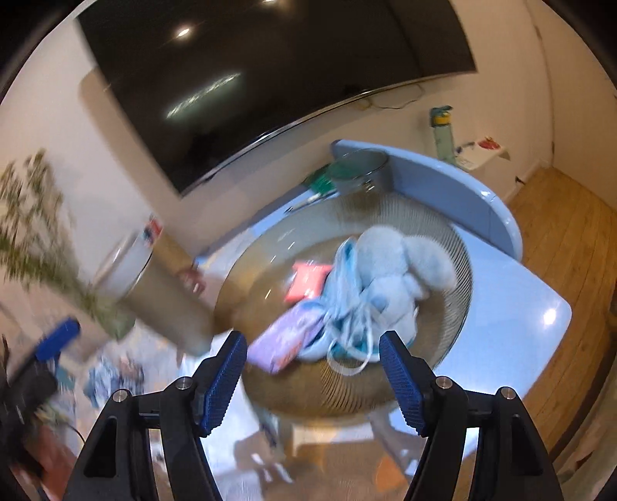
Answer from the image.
The spot at (286, 152) is how far from the camera?
a. 33.5 cm
b. 50.0 cm
Answer: b. 50.0 cm
Is the distance from the camera to the spot at (175, 201) greater than the distance to the spot at (295, 73)?
a. No
b. Yes
Answer: b. Yes
Of the spot at (347, 319) and the spot at (241, 326), which is a longer way from the camera?
a. the spot at (347, 319)
b. the spot at (241, 326)
Answer: b. the spot at (241, 326)
Could you estimate how far the spot at (261, 124) is from the camera?
a. 22.3 cm
b. 35.1 cm
c. 55.2 cm
Answer: b. 35.1 cm
Is distance camera to the spot at (226, 441) smaller than 24 cm?
a. No
b. Yes
Answer: b. Yes
How distant is the spot at (261, 124) from the spot at (347, 319)?
a. 18.7 cm
b. 35.0 cm
c. 65.6 cm
Answer: b. 35.0 cm
